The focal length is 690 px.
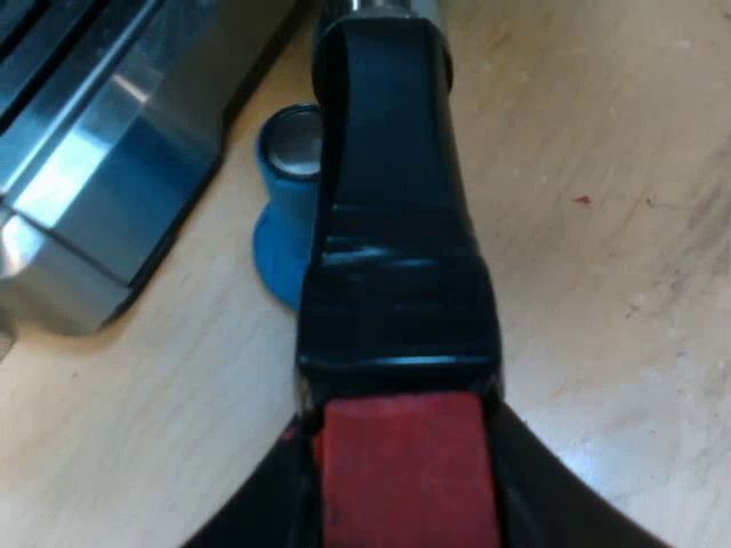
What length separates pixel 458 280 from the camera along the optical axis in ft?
0.308

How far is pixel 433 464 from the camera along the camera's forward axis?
0.083 meters

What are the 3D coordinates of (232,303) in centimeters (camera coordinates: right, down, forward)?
(-4.8, 0.4, 23.3)

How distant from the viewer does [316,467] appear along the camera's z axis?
95mm

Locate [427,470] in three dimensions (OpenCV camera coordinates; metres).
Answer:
(0.006, 0.021, 0.082)

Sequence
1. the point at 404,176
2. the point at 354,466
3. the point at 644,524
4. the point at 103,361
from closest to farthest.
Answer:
1. the point at 354,466
2. the point at 404,176
3. the point at 644,524
4. the point at 103,361

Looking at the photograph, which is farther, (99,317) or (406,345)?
(99,317)

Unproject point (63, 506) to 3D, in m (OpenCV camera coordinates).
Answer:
(-0.095, 0.065, 0.212)

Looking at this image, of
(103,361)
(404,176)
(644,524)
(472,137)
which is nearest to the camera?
(404,176)

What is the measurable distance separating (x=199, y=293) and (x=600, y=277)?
0.134m

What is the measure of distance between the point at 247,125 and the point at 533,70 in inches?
4.27

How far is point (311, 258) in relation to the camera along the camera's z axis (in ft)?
0.314

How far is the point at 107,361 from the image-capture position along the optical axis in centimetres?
22.8

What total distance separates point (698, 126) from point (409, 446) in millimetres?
213

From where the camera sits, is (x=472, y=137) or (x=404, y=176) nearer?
(x=404, y=176)

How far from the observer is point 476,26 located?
10.54 inches

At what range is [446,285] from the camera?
93 mm

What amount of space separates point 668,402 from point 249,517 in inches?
6.78

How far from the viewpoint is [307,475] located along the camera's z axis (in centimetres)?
9.2

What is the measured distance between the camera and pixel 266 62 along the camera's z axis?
262 millimetres

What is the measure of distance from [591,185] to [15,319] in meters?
0.191

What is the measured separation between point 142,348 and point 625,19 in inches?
8.42

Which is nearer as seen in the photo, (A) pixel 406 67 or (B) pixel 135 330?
(A) pixel 406 67
